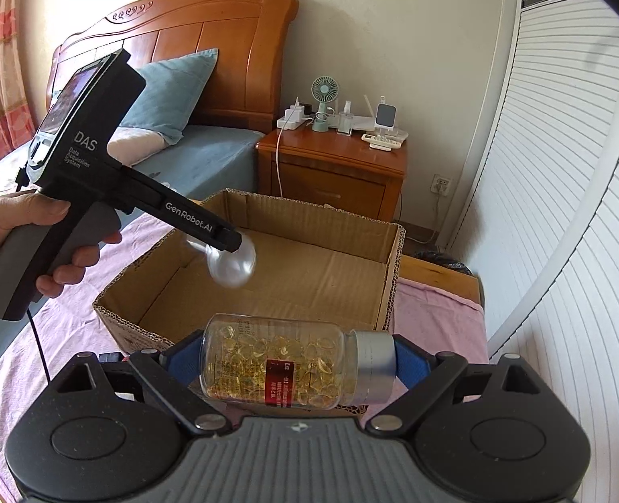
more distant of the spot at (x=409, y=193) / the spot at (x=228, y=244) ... the spot at (x=409, y=193)
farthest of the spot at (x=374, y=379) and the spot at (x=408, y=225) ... the spot at (x=408, y=225)
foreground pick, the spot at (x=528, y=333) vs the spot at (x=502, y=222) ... the spot at (x=528, y=333)
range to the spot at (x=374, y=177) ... 0.88 m
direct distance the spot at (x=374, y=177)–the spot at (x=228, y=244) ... 0.77 m
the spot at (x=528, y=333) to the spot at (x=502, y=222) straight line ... 0.44 m
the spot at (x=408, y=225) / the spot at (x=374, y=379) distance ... 1.35 m
